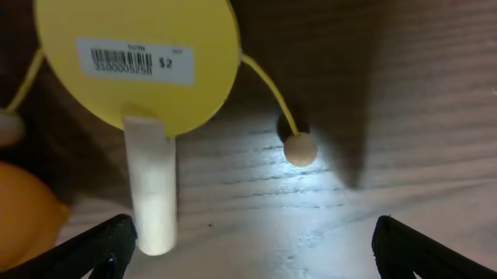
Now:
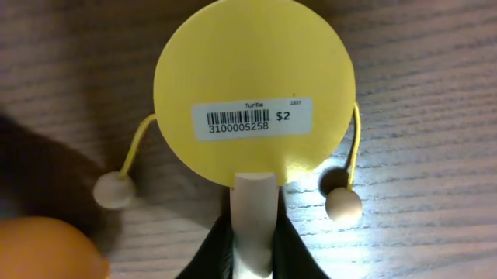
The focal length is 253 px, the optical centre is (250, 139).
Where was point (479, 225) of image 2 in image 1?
[429, 164]
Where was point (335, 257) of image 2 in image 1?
[299, 203]
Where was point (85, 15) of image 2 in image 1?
out of view
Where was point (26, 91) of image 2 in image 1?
out of view
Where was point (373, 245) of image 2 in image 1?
[334, 188]
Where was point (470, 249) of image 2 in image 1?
[422, 189]
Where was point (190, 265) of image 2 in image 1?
on the gripper
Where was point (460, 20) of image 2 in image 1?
out of view
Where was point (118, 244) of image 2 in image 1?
[78, 195]
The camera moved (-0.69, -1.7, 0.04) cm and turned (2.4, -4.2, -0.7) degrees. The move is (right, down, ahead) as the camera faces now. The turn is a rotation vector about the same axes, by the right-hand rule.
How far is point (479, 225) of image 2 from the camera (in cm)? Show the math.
Same point in image 1: (429, 164)
Lens distortion: small
Corrected for the turn = (429, 164) rotated by (-2.4, 4.2, 0.7) degrees = (459, 179)
Parallax in y = 179 − 225 = -46 px
Pixels from centre = 179 − 139 = 40 px
Depth = (focal length × move down − pixels from centre × move ahead) ÷ parallax = (253 × (-1.7) − 40 × 0.04) ÷ (-46) = (-430.1 − 1.6) ÷ (-46) = -431.7 ÷ (-46) = 9.4 cm
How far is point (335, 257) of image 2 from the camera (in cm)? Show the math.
Same point in image 1: (299, 203)
Lens distortion: small
Corrected for the turn = (299, 203) rotated by (-2.4, 4.2, 0.7) degrees = (318, 216)
Parallax in y = 216 − 257 = -41 px
Pixels from centre = 216 − 139 = 77 px
Depth = (focal length × move down − pixels from centre × move ahead) ÷ parallax = (253 × (-1.7) − 77 × 0.04) ÷ (-41) = (-430.1 − 3.08) ÷ (-41) = -433.18 ÷ (-41) = 10.6 cm
